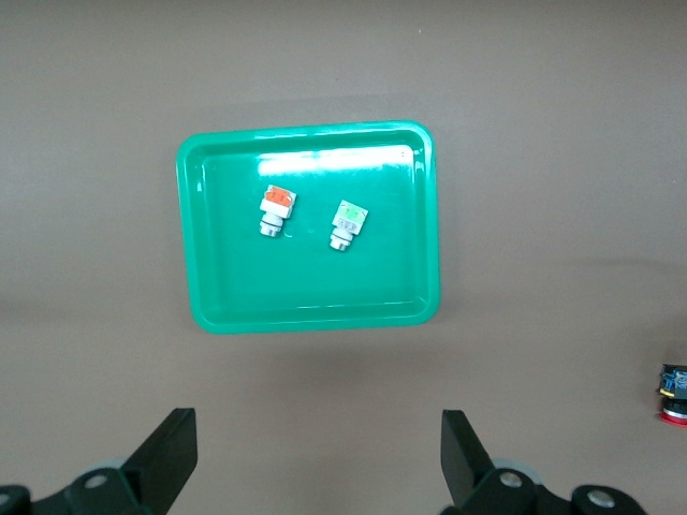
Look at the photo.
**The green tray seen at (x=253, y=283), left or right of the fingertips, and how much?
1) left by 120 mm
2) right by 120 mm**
1) left by 120 mm

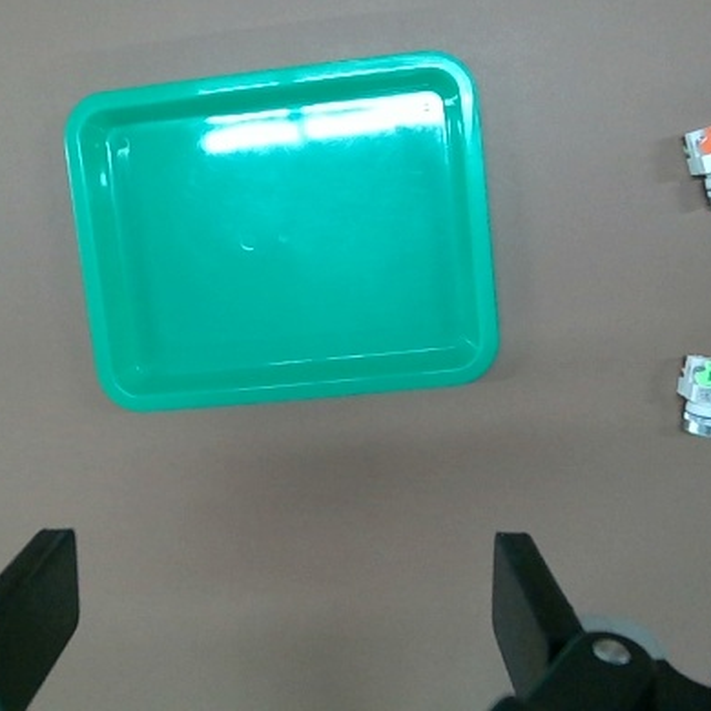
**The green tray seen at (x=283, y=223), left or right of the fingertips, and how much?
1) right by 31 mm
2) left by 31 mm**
2) left by 31 mm

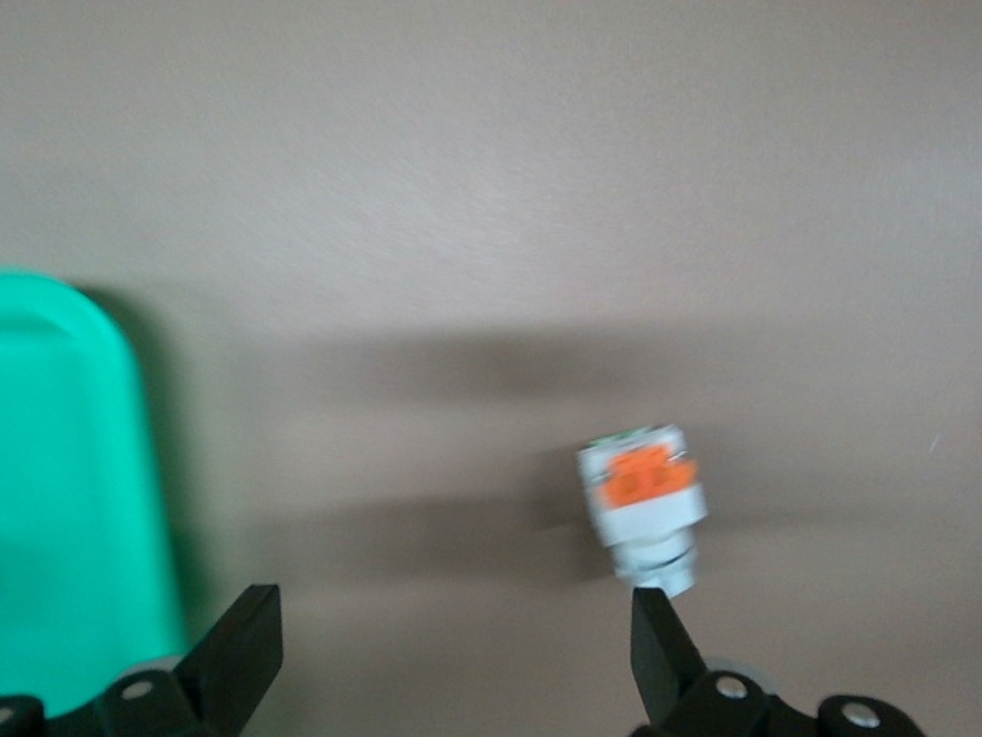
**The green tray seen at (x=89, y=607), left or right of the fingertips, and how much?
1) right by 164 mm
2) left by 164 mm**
2) left by 164 mm

